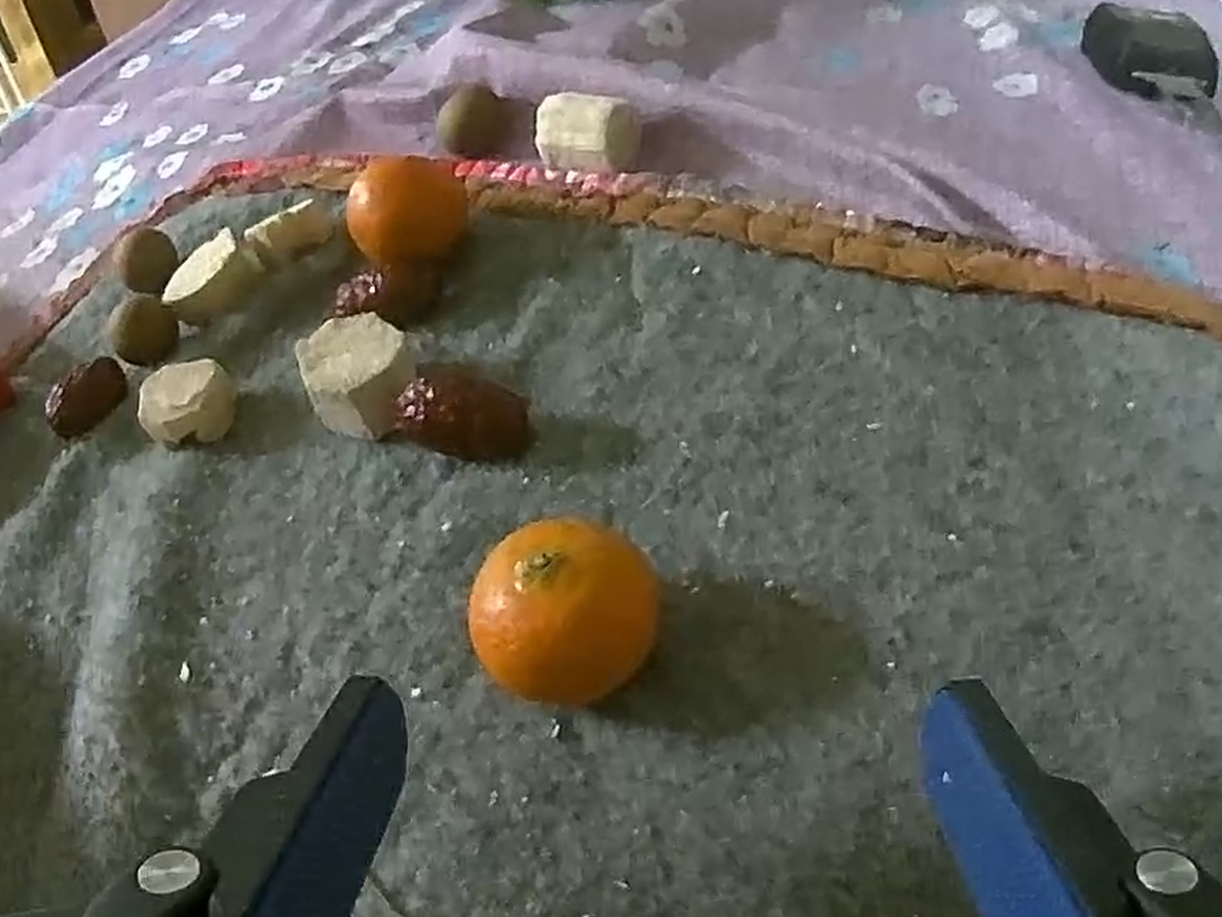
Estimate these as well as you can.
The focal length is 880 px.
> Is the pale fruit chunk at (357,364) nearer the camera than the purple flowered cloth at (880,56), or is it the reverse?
The pale fruit chunk sits closer.
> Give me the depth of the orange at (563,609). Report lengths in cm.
Close to 14.5 cm.
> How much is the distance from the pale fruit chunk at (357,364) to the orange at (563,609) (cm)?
Around 9.2 cm.
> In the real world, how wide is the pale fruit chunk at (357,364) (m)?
About 0.027 m, judging by the image.
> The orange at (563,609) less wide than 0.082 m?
yes
